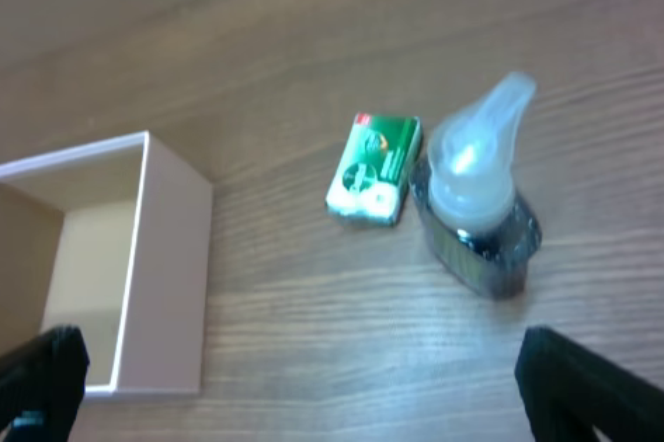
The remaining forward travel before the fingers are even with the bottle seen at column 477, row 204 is 12.4 cm.
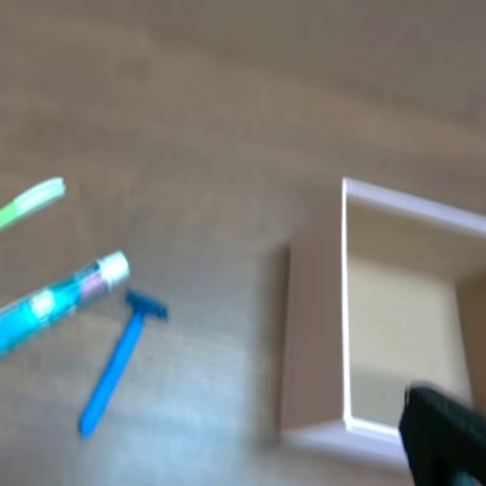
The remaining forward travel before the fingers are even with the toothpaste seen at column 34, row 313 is 20.9 cm.
